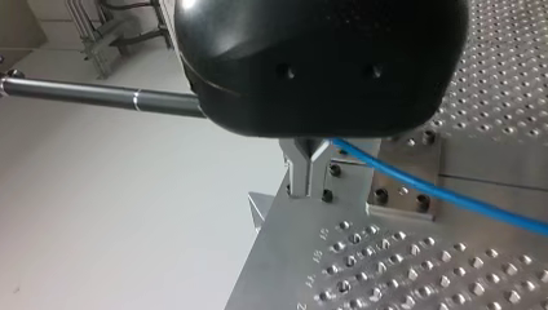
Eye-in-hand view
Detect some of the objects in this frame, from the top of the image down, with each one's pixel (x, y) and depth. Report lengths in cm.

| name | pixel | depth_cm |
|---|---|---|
| black metal pole | [162, 22] | 198.8 |
| gray metal frame | [97, 41] | 188.1 |
| black screw | [428, 136] | 34.7 |
| metal mounting plate | [409, 153] | 34.1 |
| black screw | [335, 169] | 34.0 |
| black screw | [327, 195] | 32.0 |
| black screw | [380, 195] | 30.7 |
| black screw | [423, 202] | 29.4 |

